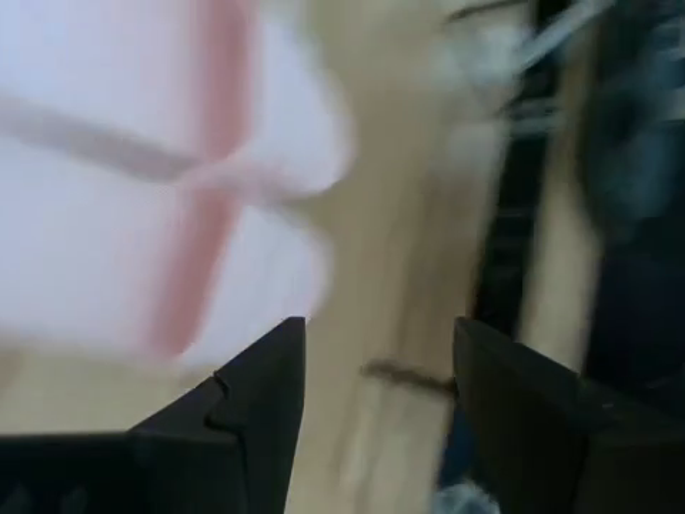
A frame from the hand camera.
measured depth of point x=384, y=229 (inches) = 18
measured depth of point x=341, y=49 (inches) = 15
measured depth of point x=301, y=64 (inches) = 10
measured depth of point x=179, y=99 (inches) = 8
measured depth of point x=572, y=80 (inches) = 16
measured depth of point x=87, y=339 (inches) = 8
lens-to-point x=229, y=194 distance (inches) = 9
